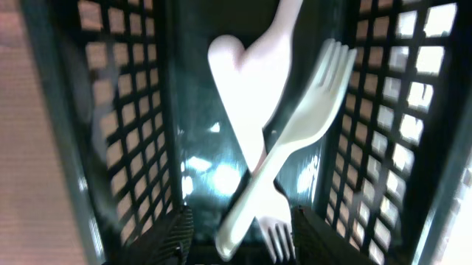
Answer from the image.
Fingertips to the fork located at (313, 115): how far?
=> 8.2 centimeters
